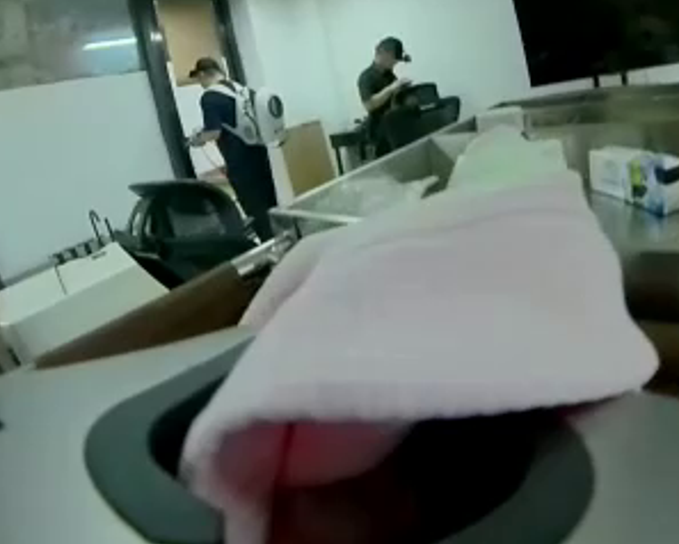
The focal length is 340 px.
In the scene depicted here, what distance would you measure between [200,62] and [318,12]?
5.028 feet

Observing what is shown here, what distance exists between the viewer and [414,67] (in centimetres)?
264.8

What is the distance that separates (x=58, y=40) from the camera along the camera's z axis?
173.2 centimetres

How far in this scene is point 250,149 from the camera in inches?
91.14

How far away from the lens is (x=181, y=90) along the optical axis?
253.0cm

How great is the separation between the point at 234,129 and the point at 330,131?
143.7 cm

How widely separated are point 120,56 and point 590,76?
11.690ft

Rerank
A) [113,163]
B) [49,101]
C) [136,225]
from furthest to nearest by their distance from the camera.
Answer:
[113,163]
[49,101]
[136,225]

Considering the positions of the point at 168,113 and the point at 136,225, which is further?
the point at 168,113

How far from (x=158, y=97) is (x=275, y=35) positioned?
1.28 meters

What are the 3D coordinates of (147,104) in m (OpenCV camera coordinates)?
(-1.625, -1.285, 2.392)

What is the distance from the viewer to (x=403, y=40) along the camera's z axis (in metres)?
2.55

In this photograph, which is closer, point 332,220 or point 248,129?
point 332,220

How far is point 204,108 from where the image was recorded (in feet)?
6.89

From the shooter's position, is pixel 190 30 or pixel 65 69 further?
pixel 190 30

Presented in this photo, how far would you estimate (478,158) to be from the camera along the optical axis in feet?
1.17

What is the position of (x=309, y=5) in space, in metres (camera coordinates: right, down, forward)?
(-0.323, -2.588, 2.697)

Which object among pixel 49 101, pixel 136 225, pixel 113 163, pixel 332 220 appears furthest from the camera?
pixel 113 163

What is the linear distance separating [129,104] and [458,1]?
288.4cm

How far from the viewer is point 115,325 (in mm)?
248

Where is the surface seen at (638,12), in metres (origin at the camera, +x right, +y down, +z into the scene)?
(1.913, -1.434, 1.285)

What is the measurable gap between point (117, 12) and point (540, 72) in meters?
3.34

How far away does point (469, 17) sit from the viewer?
2.15m
